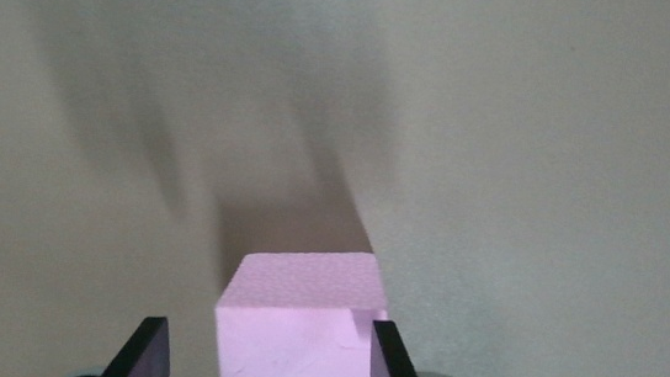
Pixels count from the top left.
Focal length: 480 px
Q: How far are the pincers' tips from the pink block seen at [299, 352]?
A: 1.5cm
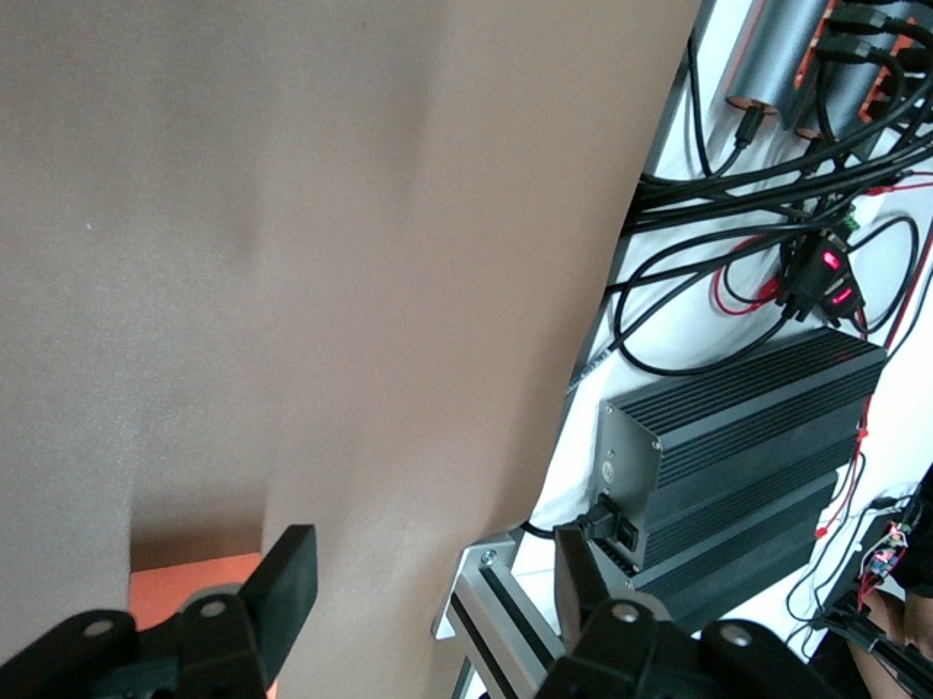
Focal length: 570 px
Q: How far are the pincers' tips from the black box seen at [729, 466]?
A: 31.3cm
